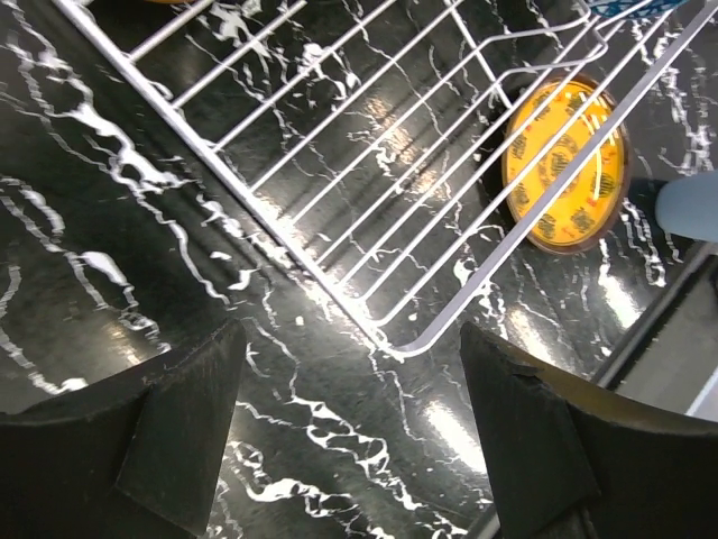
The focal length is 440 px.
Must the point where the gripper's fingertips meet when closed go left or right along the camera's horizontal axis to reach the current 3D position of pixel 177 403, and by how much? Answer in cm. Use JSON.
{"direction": "left", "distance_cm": 3.7}

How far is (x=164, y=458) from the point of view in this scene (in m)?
0.086

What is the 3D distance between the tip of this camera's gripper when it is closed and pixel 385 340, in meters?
0.183

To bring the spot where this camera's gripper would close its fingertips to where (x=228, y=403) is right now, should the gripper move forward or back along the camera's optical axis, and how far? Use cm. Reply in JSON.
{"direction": "back", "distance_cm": 2.1}

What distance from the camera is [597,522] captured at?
70mm

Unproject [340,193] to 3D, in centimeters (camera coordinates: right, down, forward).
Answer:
(-1.4, -5.5, 30.2)

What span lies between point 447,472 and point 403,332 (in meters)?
0.135

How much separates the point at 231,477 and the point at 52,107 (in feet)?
0.807

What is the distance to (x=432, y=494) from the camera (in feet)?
1.205

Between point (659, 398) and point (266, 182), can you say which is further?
point (659, 398)

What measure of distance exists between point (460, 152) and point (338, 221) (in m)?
0.116

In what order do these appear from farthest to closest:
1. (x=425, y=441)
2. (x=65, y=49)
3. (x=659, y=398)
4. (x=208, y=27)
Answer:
1. (x=659, y=398)
2. (x=425, y=441)
3. (x=208, y=27)
4. (x=65, y=49)

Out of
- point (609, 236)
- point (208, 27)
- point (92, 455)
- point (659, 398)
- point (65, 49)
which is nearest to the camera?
point (92, 455)

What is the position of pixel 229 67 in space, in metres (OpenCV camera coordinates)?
(-0.079, -0.124, 0.263)

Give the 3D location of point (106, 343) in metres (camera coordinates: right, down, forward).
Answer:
(-0.148, 0.040, 0.251)

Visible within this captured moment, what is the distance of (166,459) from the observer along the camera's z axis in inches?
3.44

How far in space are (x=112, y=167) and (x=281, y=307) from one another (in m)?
0.128

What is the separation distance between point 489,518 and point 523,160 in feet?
1.059

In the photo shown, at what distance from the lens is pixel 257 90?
271 mm

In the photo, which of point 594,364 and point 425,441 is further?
point 594,364

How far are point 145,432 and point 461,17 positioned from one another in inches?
13.86

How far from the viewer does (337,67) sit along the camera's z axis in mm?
291

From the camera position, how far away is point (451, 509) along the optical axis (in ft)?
1.242

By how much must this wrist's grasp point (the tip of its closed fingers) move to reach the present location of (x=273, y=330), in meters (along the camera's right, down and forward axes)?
(-0.057, 0.019, 0.143)

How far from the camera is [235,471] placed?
292 millimetres

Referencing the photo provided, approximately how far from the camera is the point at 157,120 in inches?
9.83

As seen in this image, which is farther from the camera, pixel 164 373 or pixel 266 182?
pixel 266 182
